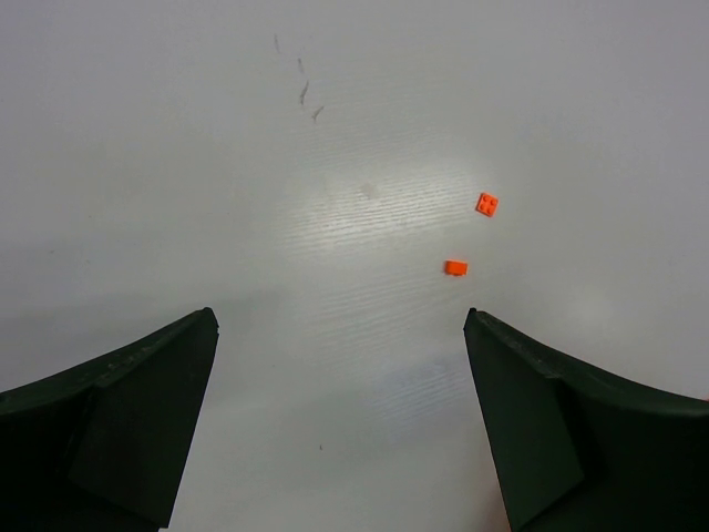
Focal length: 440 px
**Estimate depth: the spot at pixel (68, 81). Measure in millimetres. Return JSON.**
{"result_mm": 281}

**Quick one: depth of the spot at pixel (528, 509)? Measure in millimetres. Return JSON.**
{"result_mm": 96}

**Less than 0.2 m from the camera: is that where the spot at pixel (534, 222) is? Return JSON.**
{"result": false}

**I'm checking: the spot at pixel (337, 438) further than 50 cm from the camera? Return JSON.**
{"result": false}

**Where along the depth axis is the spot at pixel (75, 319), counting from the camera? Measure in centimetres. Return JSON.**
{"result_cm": 28.9}

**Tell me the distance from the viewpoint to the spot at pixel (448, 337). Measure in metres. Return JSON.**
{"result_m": 0.371}

